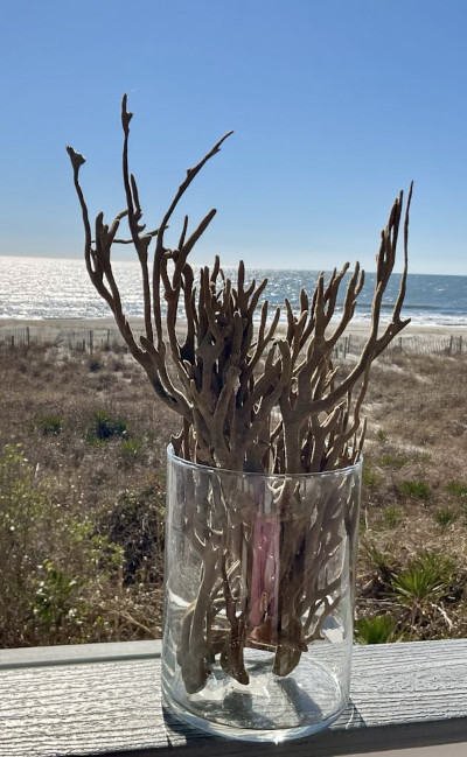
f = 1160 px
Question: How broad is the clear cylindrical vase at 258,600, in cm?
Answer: 14.4 centimetres.

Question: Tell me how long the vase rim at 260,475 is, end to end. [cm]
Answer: 15.0 centimetres.

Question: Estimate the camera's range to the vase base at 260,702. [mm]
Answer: 905 millimetres.

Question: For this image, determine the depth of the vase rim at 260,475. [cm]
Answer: 86.0 centimetres.

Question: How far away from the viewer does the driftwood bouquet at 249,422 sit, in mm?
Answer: 901 millimetres.

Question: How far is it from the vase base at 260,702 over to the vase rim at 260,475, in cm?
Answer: 18.7 centimetres.

